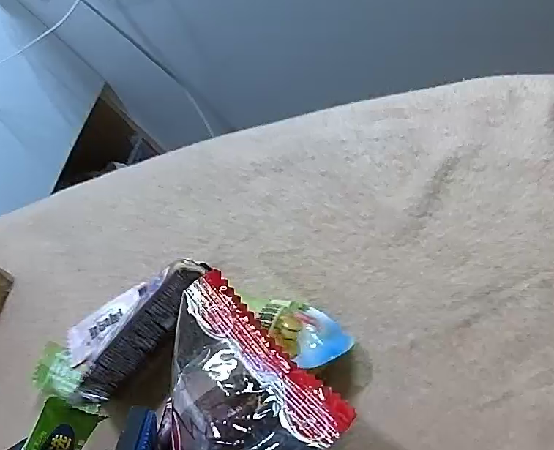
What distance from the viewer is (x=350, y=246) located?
16.2cm

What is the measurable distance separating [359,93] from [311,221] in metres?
0.540

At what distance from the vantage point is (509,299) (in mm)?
125

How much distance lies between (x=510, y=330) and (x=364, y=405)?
5.1cm

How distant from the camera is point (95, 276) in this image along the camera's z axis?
0.721 feet

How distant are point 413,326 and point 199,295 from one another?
68mm

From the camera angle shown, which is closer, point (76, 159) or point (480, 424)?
point (480, 424)

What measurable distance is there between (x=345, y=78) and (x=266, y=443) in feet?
2.055

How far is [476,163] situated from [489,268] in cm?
4.3

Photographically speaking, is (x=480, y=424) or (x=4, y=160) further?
(x=4, y=160)

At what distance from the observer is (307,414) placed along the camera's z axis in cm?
8.8

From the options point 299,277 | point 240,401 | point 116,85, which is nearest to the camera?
point 240,401

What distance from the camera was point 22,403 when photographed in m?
0.196

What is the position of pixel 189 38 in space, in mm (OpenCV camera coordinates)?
(-119, -284, 628)

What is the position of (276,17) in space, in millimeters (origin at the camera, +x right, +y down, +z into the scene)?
(7, -288, 579)

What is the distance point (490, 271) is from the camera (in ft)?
0.436

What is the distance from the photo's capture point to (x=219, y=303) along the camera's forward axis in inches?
4.49

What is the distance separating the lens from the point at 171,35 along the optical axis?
625mm

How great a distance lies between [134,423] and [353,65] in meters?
0.614

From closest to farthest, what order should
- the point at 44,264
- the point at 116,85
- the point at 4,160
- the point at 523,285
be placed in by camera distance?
1. the point at 523,285
2. the point at 44,264
3. the point at 4,160
4. the point at 116,85

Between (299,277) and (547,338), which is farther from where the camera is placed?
(299,277)

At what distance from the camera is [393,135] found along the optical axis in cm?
18.1

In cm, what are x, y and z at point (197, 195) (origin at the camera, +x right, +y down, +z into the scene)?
(-3.8, -1.4, 21.4)
